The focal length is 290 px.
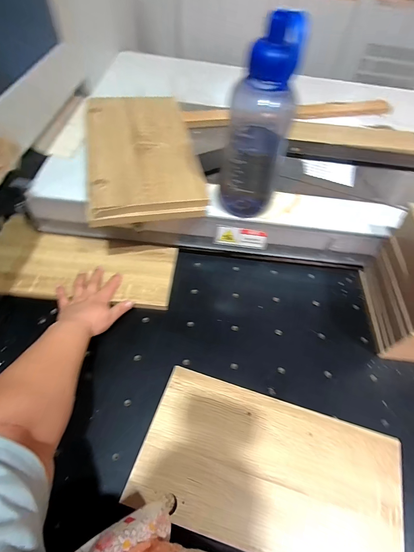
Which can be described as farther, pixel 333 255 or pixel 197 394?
pixel 333 255

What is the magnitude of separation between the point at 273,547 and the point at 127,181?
0.585 meters

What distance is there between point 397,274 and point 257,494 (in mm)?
426

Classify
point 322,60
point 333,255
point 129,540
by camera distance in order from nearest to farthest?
point 129,540
point 333,255
point 322,60

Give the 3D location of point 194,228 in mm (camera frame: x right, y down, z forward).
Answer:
(-24, -86, 581)

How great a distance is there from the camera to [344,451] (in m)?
0.392

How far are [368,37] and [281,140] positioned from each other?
1816 millimetres

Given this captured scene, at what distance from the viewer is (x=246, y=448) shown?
38.6 centimetres

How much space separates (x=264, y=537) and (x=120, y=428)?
243mm

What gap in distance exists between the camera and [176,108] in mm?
692

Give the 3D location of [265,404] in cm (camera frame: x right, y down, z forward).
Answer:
(9.3, 20.5, 42.9)

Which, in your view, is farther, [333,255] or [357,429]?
[333,255]

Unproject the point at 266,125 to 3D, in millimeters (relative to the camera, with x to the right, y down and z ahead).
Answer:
(91, -221, 468)

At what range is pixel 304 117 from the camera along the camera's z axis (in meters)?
0.803

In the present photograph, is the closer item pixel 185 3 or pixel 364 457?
pixel 364 457

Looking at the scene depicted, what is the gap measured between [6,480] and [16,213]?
58.1 centimetres

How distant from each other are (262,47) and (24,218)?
542 millimetres

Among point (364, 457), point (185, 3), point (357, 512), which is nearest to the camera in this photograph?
point (357, 512)

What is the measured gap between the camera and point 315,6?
5.869ft

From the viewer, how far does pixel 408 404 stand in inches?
17.98

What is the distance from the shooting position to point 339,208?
0.607 m

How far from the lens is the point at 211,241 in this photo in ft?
1.971

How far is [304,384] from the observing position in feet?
1.552
